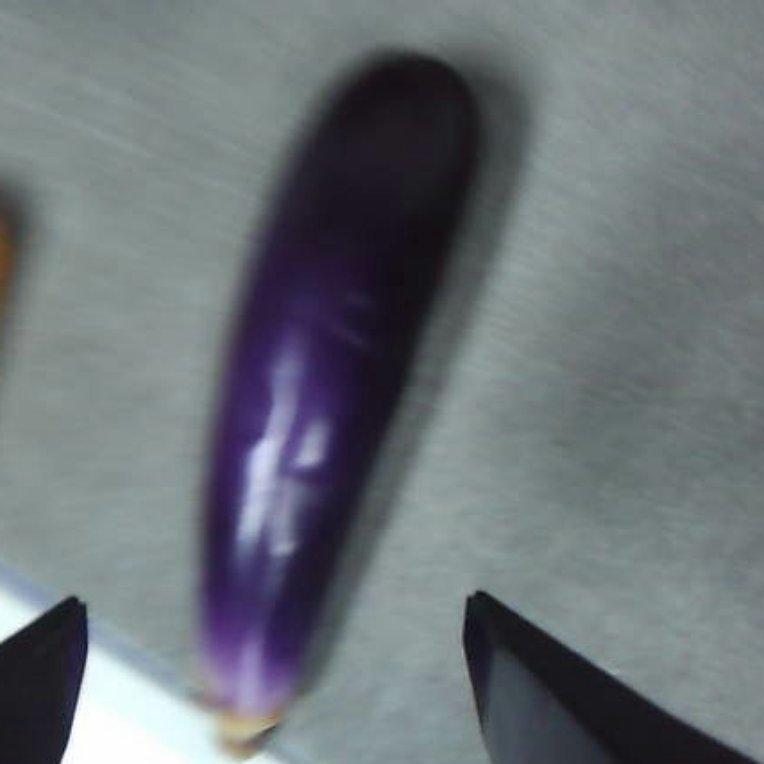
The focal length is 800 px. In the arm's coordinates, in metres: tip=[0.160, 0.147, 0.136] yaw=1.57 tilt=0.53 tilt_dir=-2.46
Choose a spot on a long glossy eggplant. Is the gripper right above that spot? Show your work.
Long glossy eggplant: at (324, 385)
Spot straight below the gripper: (416, 544)
Gap right in the image ≈ -0.016 m
Gap up in the image ≈ 0.042 m
Image right, in the arm's axes = (cos(yaw), sin(yaw)) = (cos(1.57), sin(1.57)) = (0.001, 1.000)
Image up, in the arm's axes = (-sin(yaw), cos(yaw)) = (-1.000, 0.001)
Move = gap right * image right + gap up * image up = -0.016 * (0.001, 1.000) + 0.042 * (-1.000, 0.001) = (-0.042, -0.016) m
Goal = tip + move = (0.160, 0.147) + (-0.042, -0.016) = (0.118, 0.131) m
Distance to move = sqrt((-0.042)^2 + (-0.016)^2) = 0.045 m
Lined up (within 0.02 m)? 0.045 >= 0.02, so no
